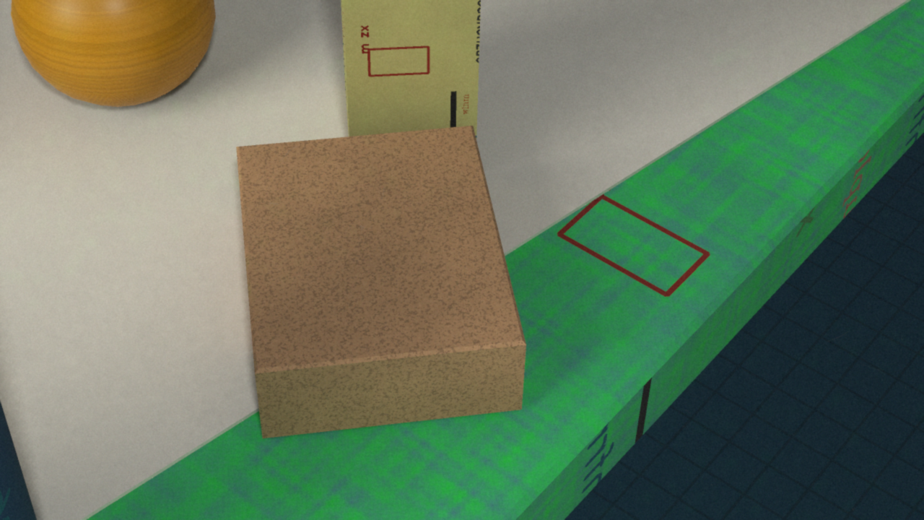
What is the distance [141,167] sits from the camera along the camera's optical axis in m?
0.463

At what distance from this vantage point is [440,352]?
0.380 metres

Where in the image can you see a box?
(376, 282)

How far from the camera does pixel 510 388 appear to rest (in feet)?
1.293

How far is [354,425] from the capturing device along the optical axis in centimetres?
39.5

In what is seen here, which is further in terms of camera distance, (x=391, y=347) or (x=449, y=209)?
(x=449, y=209)

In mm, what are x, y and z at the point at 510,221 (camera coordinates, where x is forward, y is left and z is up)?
(450, -14, 11)

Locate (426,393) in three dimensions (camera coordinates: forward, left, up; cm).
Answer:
(39.1, 0.9, -3.3)

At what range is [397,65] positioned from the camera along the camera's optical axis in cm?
43.2

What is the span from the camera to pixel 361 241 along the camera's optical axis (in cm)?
40.6

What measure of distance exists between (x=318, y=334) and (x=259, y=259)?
3.0 cm

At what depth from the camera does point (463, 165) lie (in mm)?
427

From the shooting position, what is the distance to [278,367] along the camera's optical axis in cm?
37.6

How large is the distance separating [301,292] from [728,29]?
0.195 metres

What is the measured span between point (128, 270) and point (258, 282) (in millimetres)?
56

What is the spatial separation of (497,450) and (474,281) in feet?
0.141

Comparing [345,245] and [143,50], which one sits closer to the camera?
[345,245]

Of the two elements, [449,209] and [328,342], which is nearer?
[328,342]
